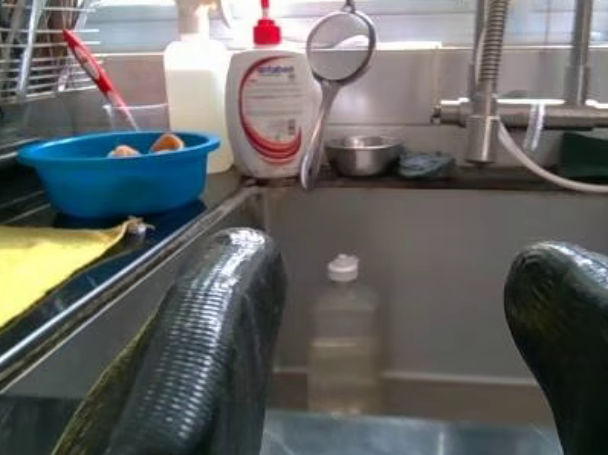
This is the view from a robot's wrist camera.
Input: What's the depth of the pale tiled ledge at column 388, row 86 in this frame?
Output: The camera is 65.8 cm from the pale tiled ledge at column 388, row 86.
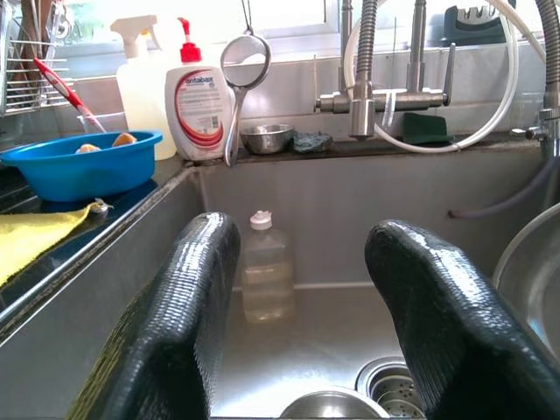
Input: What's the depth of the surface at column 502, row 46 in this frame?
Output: The camera is 50.2 cm from the surface at column 502, row 46.
